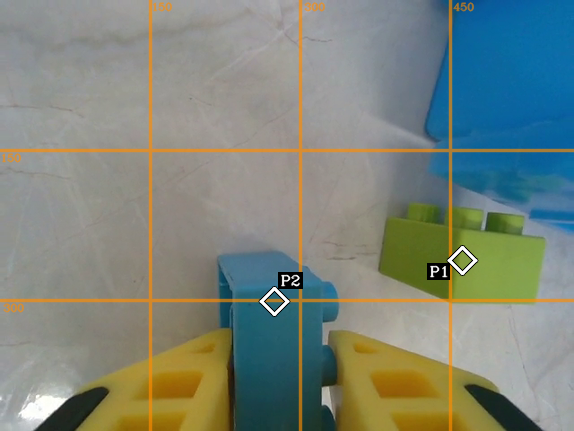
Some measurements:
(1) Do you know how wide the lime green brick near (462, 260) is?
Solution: 25 millimeters
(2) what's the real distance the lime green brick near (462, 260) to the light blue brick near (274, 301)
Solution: 51 millimeters
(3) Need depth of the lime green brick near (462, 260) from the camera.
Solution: 89 millimeters
